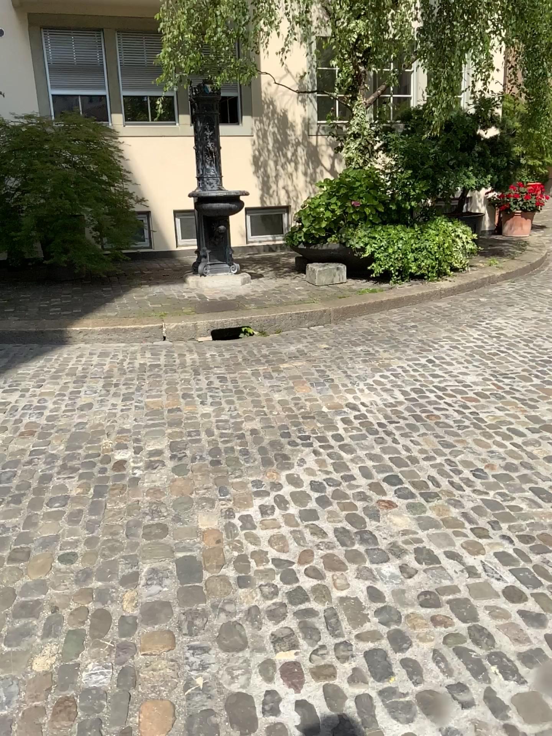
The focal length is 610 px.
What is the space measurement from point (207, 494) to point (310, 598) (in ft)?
2.62

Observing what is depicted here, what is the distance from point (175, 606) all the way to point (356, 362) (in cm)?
287

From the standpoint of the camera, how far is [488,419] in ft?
11.0

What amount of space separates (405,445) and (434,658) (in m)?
1.39

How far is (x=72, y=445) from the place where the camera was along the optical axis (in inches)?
123

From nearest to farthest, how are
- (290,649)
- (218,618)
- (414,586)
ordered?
1. (290,649)
2. (218,618)
3. (414,586)

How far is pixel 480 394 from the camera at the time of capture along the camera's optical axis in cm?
377

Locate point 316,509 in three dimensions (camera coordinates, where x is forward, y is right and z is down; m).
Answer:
(2.50, 0.16, 0.58)

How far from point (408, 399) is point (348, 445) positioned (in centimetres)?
79

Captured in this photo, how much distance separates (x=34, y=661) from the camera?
5.68 feet

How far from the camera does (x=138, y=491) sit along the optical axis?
2.66m

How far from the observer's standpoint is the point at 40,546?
89.3 inches

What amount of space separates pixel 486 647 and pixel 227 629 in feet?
2.48

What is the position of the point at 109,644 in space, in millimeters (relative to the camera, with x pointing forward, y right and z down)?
(1788, -491, 813)

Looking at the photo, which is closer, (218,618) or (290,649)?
(290,649)

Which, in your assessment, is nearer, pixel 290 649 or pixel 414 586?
pixel 290 649

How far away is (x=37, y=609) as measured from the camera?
1.94 meters

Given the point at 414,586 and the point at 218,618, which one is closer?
the point at 218,618

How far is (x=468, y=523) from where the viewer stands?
2.37 m

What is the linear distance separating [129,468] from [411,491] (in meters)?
1.29

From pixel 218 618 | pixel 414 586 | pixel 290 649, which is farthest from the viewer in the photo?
pixel 414 586

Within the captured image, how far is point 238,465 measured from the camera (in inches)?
114

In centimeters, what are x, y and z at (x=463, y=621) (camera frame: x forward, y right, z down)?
(187, 57, 78)
